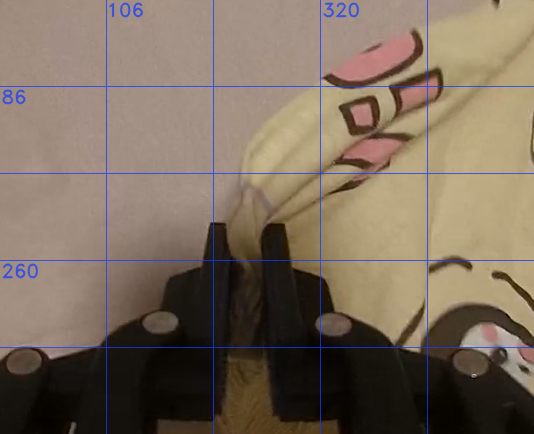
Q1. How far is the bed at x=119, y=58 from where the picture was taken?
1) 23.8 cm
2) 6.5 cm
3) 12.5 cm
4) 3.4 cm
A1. 1) 23.8 cm

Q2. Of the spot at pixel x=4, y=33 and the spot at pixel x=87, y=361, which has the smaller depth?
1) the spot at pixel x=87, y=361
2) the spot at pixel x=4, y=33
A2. 1) the spot at pixel x=87, y=361

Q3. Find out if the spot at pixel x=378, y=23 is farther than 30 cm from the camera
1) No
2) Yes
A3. 1) No

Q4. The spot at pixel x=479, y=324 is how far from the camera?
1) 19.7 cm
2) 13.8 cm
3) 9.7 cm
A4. 2) 13.8 cm

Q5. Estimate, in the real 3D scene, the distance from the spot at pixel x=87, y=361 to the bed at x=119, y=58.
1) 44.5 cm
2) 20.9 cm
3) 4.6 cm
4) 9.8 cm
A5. 2) 20.9 cm

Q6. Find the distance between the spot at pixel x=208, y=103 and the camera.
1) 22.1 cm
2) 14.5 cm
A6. 1) 22.1 cm

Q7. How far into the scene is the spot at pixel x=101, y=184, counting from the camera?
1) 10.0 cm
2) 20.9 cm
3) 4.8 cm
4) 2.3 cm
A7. 2) 20.9 cm

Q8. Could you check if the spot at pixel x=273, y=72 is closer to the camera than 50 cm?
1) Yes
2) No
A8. 1) Yes

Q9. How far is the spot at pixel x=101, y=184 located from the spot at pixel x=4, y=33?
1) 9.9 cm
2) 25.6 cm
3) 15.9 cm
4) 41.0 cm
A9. 3) 15.9 cm

